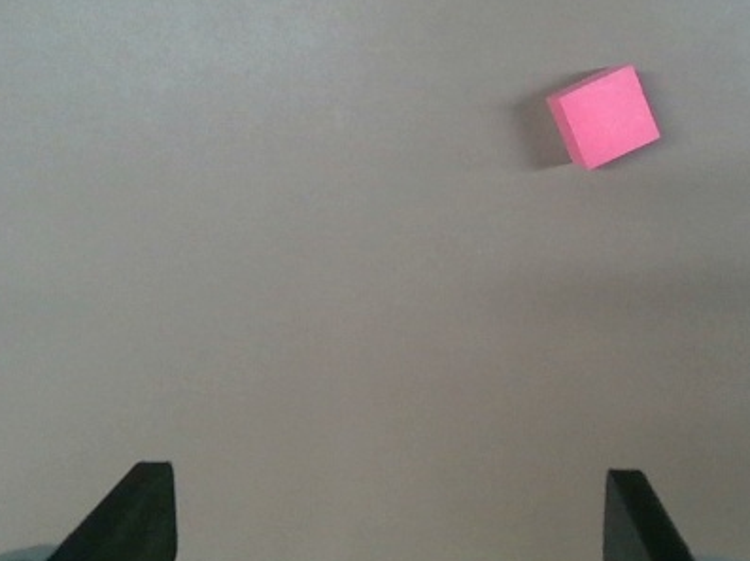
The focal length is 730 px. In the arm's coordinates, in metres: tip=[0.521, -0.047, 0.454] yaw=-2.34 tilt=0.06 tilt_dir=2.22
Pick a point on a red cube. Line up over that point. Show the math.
Red cube: at (603, 116)
Going straight down, the gripper lands at: (430, 224)
Offset right in the image ≈ 0.133 m
Offset up in the image ≈ 0.087 m
Image right, in the arm's axes = (cos(yaw), sin(yaw)) = (cos(-2.34), sin(-2.34)) = (-0.696, -0.718)
Image up, in the arm's axes = (-sin(yaw), cos(yaw)) = (0.718, -0.696)
Move = offset right · image right + offset up · image up = 0.133 · (-0.696, -0.718) + 0.087 · (0.718, -0.696) = (-0.030, -0.156) m
New position = tip + move = (0.521, -0.047) + (-0.030, -0.156) = (0.491, -0.203) m
Distance to move = √((-0.030)² + (-0.156)²) = 0.159 m
Lined up already (within 0.02 m)? 0.159 ≥ 0.02, so no
